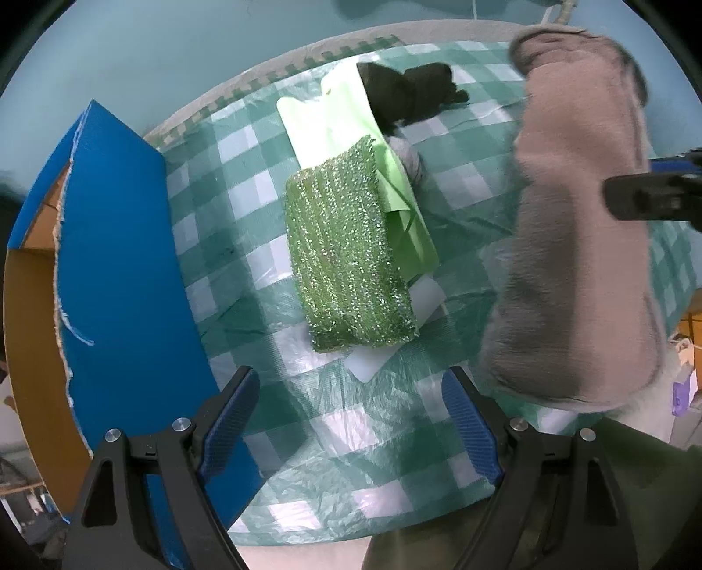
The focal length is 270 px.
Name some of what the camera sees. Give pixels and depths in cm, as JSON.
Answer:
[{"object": "blue cardboard box", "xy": [123, 272], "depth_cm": 12.3}, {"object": "light green cloth", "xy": [333, 118], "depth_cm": 14.9}, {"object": "glittery green scrub sponge", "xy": [346, 259], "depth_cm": 13.1}]

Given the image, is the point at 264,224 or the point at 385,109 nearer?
the point at 385,109

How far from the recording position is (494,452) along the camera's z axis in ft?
0.200

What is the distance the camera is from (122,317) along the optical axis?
0.113m

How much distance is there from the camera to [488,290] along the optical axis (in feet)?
0.503

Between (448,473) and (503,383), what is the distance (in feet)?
0.285

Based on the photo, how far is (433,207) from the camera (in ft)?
0.535

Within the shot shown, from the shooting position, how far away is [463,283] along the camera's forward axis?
0.511 feet

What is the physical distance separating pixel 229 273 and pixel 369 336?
0.108 meters

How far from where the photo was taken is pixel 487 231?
0.517 ft

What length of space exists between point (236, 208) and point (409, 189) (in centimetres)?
12.4

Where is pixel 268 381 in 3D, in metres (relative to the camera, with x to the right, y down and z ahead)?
(-0.052, 0.056, 0.162)

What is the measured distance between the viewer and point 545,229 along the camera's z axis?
0.268 feet

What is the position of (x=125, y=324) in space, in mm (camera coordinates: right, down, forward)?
(-129, 17, 115)

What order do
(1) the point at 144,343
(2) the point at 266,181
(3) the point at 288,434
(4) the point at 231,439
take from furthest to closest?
(2) the point at 266,181, (3) the point at 288,434, (1) the point at 144,343, (4) the point at 231,439

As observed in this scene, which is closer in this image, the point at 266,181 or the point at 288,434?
the point at 288,434

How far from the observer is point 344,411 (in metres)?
0.155

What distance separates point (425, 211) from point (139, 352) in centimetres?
19.8
